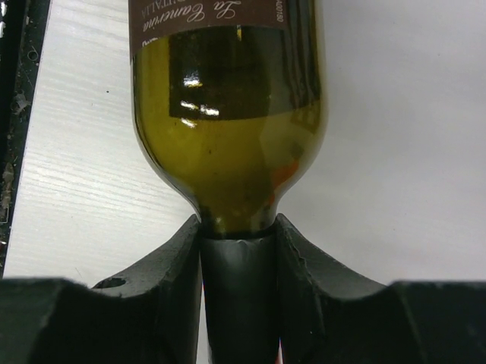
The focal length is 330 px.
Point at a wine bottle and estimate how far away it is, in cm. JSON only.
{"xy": [229, 120], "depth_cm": 10.2}
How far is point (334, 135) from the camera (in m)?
0.22
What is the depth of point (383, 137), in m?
0.22
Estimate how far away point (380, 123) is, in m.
0.22
